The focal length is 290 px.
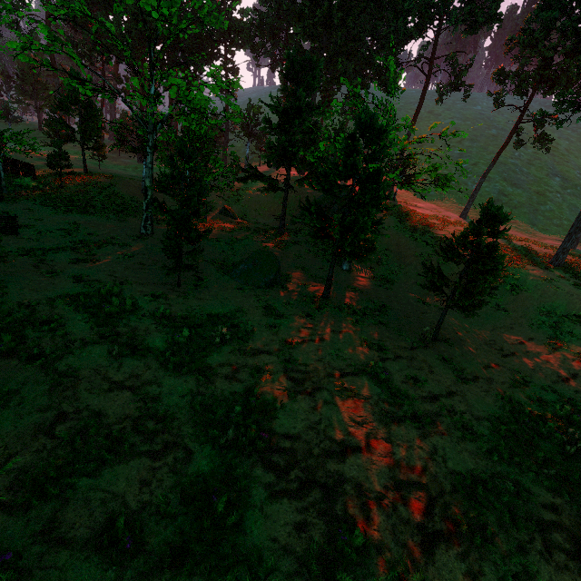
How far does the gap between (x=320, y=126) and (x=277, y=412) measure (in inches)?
975

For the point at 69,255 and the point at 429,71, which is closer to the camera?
the point at 69,255

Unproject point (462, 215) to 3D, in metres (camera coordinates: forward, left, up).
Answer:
(34.00, -20.13, 8.77)

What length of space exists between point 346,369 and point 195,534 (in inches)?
250

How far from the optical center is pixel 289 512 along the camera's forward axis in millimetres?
5465

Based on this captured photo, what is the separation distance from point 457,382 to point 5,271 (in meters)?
17.8

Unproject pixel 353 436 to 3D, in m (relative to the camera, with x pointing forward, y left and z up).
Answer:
(7.40, -1.61, -3.71)

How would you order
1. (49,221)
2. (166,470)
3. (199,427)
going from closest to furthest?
1. (166,470)
2. (199,427)
3. (49,221)

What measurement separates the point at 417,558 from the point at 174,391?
20.5ft

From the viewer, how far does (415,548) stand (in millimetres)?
5254

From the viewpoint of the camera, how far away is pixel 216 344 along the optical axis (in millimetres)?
9742

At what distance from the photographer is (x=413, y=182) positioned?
58.1 ft

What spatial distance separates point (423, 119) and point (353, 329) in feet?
250

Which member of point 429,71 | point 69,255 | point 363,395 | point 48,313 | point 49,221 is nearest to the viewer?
point 363,395

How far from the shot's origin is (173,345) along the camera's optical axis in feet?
31.1

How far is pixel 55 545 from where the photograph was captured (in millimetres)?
4449

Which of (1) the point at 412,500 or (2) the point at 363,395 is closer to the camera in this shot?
(1) the point at 412,500

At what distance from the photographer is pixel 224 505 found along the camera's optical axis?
5.30 meters

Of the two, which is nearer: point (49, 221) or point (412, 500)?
point (412, 500)

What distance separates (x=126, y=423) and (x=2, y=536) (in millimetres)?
2394

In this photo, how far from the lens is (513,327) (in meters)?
15.9

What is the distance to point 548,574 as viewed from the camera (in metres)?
5.30

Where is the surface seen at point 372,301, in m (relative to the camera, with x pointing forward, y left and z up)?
(16.19, -4.58, -0.63)
